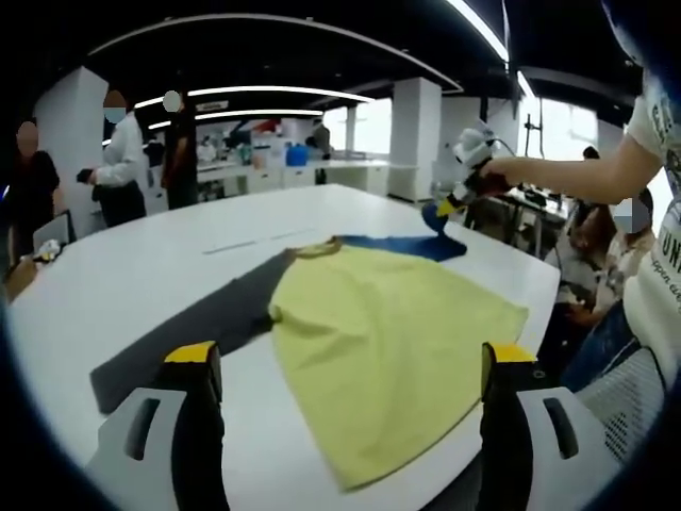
What depth does the camera see the surface at column 326, row 268 at, in centimetres?

roughly 40.8 cm

Range to the surface at column 329, row 70, in centimetres?

roughly 364.0 cm

When you look at this picture and think about how far things are from the camera, which would you say is nearer, the surface at column 381, row 138 or the surface at column 180, row 234?

the surface at column 180, row 234

Find the depth of the surface at column 460, row 154. Answer in centimetres.

roughly 38.9 cm

In this image, is the surface at column 397, row 338 over 16 cm away from the camera? Write 1 for yes and 0 for no.

1

